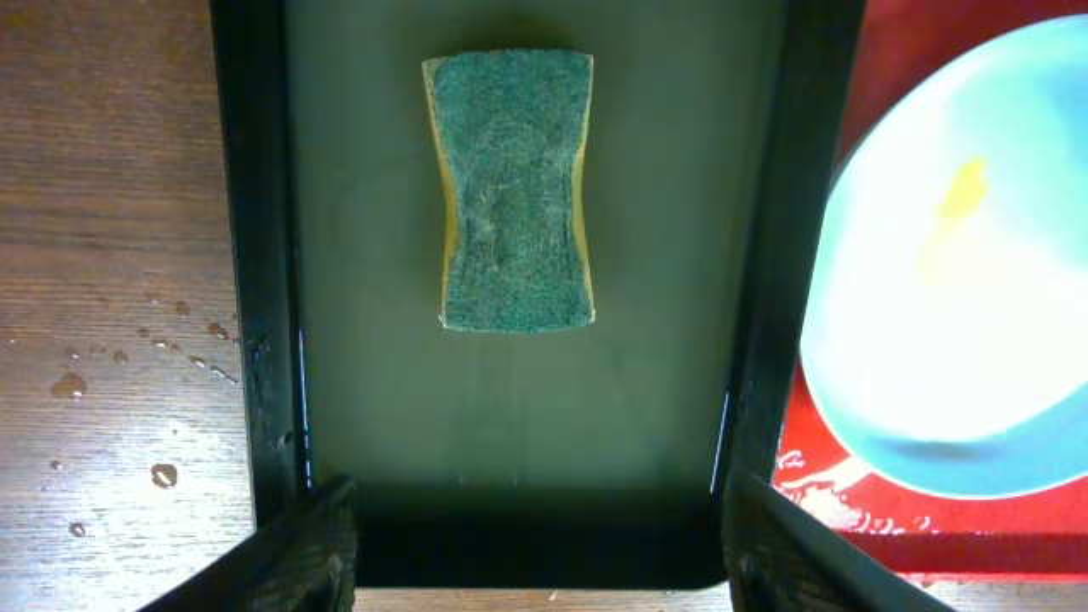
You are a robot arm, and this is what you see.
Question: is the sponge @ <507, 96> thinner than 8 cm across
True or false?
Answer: true

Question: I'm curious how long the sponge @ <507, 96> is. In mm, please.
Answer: 91 mm or so.

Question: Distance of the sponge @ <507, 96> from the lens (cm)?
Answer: Maybe 17.5 cm.

